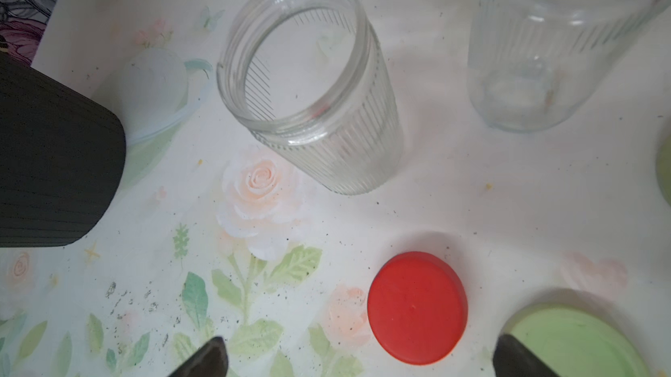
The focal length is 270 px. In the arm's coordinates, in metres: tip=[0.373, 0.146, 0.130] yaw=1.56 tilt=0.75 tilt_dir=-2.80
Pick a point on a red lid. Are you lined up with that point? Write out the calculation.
Red lid: pixel (418, 308)
Going straight down, the gripper lands at: (405, 305)
Offset right in the picture ~ 0.009 m
Offset up in the picture ~ -0.001 m
Picture right, in the arm's axes = (cos(yaw), sin(yaw)) = (cos(1.56), sin(1.56)) = (0.011, 1.000)
Picture up, in the arm's axes = (-sin(yaw), cos(yaw)) = (-1.000, 0.011)
Move = offset right * picture right + offset up * picture up = 0.009 * (0.011, 1.000) + (-0.001) * (-1.000, 0.011) = (0.001, 0.009) m
Target = tip + move = (0.373, 0.146) + (0.001, 0.009) = (0.374, 0.155) m
Length of the move = sqrt(0.001**2 + 0.009**2) = 0.009 m
Lined up (within 0.02 m)? 0.009 < 0.02, so yes
